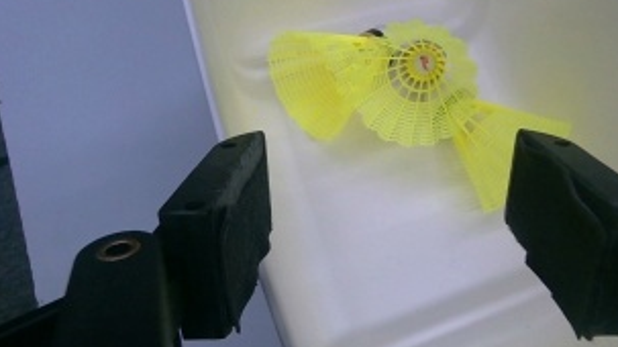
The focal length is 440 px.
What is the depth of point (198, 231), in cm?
7.4
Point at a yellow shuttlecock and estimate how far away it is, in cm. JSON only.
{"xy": [417, 72], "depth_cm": 27.1}
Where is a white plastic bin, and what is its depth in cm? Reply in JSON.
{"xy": [608, 25], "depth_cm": 20.7}
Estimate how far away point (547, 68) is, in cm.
25.2
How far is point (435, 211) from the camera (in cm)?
27.0
